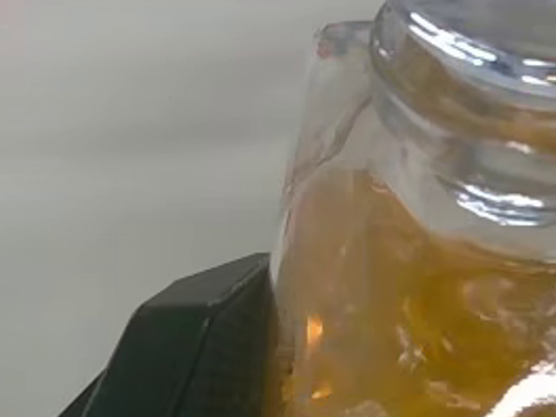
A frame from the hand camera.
1. What is the true 3D distance from pixel (498, 272) to pixel (430, 243), in cm?
0.7
2. how far away is pixel (500, 388) from the camera in this shot
Answer in cm.
7.8
3. What depth does the camera see pixel (430, 243) at, in cm?
8.4
